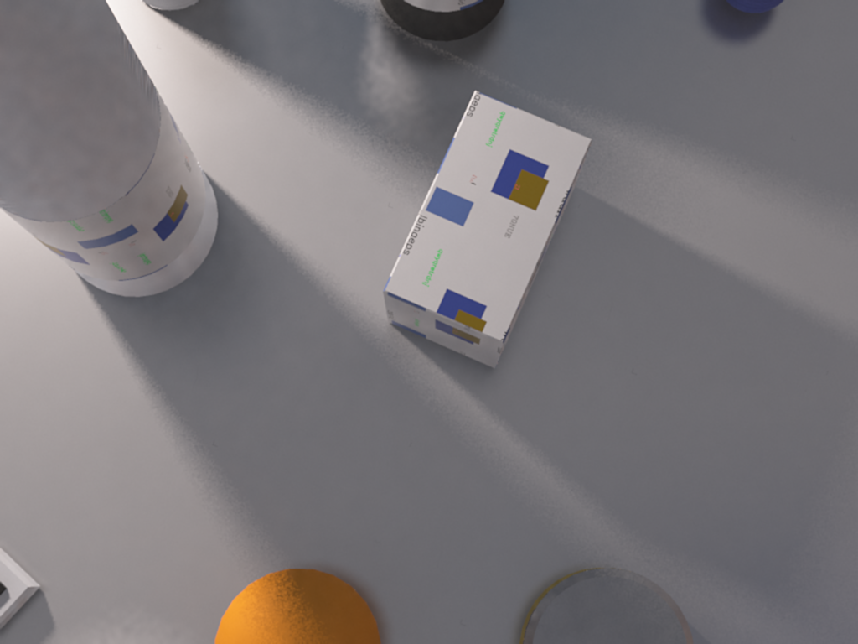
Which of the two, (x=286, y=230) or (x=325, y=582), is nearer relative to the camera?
(x=325, y=582)

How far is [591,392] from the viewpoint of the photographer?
0.696m

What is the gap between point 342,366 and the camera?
698 mm

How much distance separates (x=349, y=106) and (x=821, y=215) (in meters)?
0.268

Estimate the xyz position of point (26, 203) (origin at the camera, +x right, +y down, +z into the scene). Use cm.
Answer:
(-16.3, -4.8, 52.6)

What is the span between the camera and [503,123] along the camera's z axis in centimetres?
64.0

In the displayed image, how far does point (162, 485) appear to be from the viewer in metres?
0.686

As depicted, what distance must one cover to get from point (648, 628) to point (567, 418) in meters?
0.119

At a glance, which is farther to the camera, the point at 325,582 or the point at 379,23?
the point at 379,23

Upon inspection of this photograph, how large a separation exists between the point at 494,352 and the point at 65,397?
233mm

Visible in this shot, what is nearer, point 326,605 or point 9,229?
point 326,605

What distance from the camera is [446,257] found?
0.628 metres

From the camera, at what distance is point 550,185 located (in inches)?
24.98

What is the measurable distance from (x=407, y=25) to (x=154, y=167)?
0.709ft

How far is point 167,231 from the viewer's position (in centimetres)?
62.9

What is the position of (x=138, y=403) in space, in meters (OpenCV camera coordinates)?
(-0.156, 0.044, 0.695)

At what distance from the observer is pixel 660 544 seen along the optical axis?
0.681m

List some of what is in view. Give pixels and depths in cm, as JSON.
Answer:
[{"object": "box", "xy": [484, 229], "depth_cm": 63.0}]
